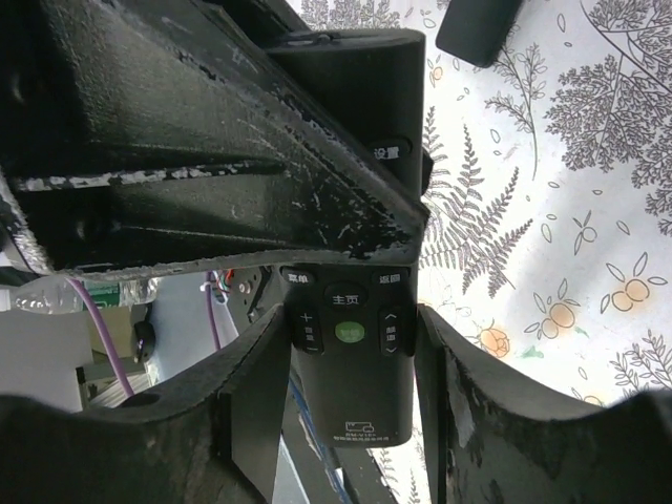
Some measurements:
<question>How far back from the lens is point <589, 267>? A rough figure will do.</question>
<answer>20 cm</answer>
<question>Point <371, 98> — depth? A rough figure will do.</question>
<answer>9 cm</answer>
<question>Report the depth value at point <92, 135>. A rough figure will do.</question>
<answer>9 cm</answer>
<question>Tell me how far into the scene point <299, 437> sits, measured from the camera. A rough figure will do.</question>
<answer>43 cm</answer>
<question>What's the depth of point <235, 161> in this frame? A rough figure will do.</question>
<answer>9 cm</answer>
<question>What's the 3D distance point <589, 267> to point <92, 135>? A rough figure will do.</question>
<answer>20 cm</answer>
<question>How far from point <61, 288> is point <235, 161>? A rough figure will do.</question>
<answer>68 cm</answer>
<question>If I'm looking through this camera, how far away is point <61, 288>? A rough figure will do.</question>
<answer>66 cm</answer>
